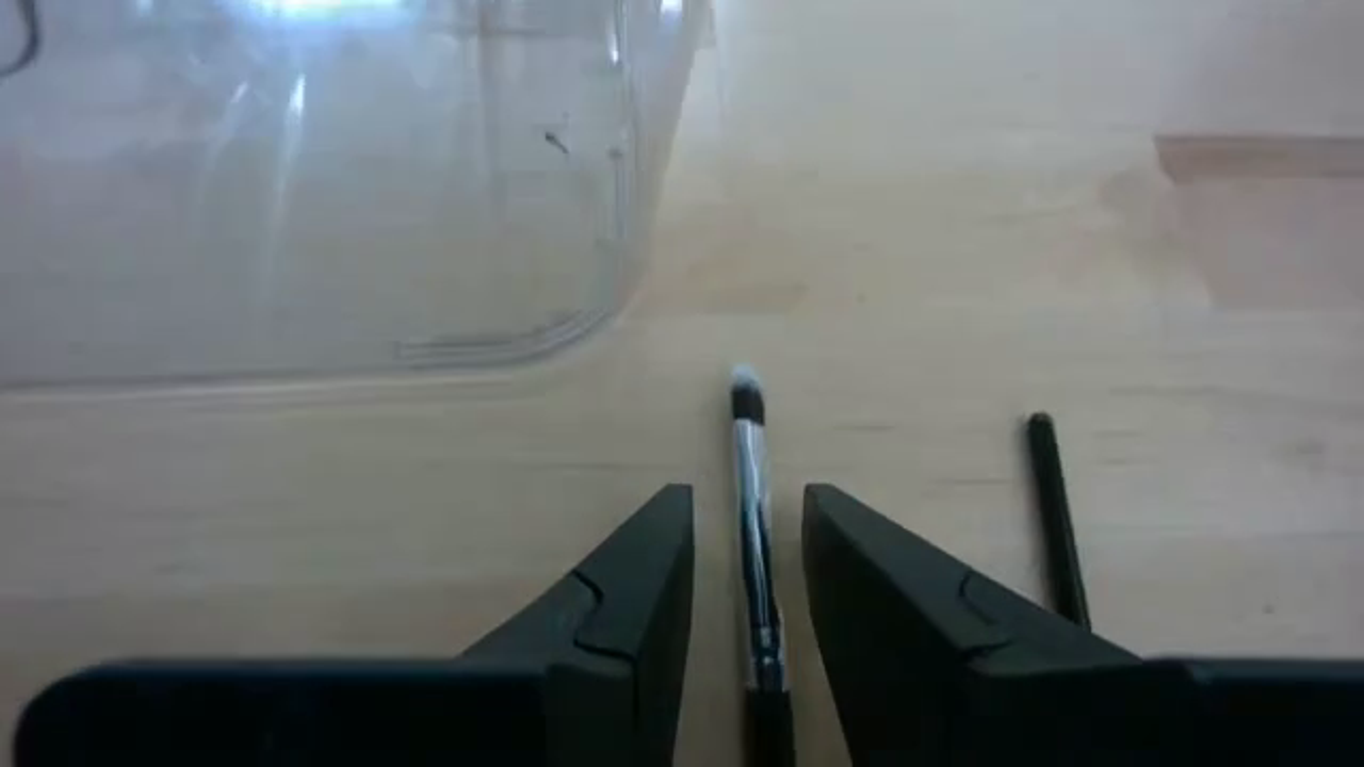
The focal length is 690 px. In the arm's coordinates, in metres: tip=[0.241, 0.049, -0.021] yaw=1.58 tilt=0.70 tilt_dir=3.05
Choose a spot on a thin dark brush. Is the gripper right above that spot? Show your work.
Thin dark brush: at (749, 480)
Where the gripper would land: (752, 510)
Gap right in the image: about 0.000 m
Gap up in the image: about 0.004 m
Image right, in the arm's axes = (cos(yaw), sin(yaw)) = (cos(1.58), sin(1.58)) = (-0.009, 1.000)
Image up, in the arm's axes = (-sin(yaw), cos(yaw)) = (-1.000, -0.009)
Move = gap right * image right + gap up * image up = 0.000 * (-0.009, 1.000) + 0.004 * (-1.000, -0.009) = (-0.004, 0.000) m
Target = tip + move = (0.241, 0.049) + (-0.004, 0.000) = (0.237, 0.049) m
Distance to move = sqrt((-0.004)^2 + 0.000^2) = 0.004 m
Lined up (within 0.02 m)? 0.004 < 0.02, so yes
